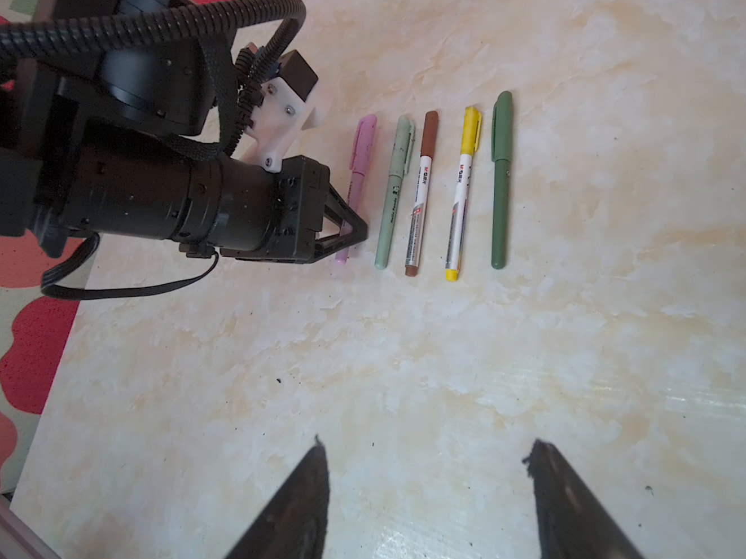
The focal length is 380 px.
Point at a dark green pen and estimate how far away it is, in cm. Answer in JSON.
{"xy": [504, 105], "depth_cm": 30.7}
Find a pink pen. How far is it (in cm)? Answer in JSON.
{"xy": [365, 131], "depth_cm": 38.7}
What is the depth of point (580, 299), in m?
0.253
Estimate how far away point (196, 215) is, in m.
0.219
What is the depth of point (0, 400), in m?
0.555
